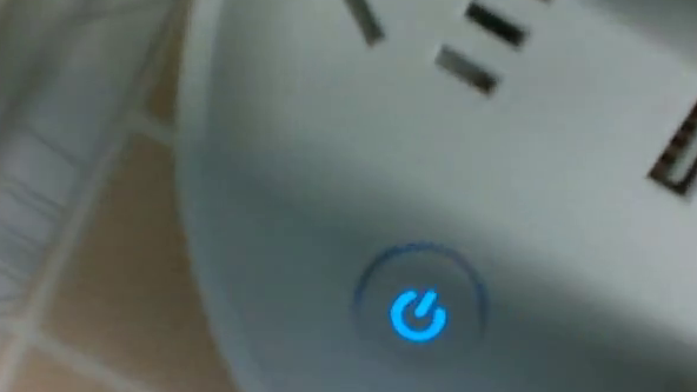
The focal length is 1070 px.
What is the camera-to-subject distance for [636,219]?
0.413ft

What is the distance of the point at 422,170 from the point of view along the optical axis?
128mm

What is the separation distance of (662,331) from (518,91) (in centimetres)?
3.4

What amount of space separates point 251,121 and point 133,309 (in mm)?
50

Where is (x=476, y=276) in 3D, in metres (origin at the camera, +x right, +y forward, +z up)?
(0.016, 0.129, -0.010)

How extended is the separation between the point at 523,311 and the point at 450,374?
12mm

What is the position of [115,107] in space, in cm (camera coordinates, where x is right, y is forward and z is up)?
(-3.5, 16.2, 1.3)

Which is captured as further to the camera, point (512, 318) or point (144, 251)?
point (144, 251)

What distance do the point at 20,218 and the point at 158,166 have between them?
23mm

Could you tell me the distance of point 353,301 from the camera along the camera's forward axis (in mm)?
132

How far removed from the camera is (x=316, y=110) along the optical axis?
0.129 meters

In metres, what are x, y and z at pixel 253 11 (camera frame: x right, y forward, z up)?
(-0.011, 0.130, 0.022)

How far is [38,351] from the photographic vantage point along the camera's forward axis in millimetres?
171

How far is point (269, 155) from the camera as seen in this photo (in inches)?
5.17

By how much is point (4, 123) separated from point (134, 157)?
0.019m

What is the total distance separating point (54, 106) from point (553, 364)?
0.083 m

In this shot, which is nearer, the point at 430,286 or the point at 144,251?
the point at 430,286

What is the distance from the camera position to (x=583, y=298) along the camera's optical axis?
0.420ft

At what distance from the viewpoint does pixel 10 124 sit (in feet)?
0.518

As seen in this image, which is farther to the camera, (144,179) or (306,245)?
(144,179)

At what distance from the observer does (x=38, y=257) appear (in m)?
0.168
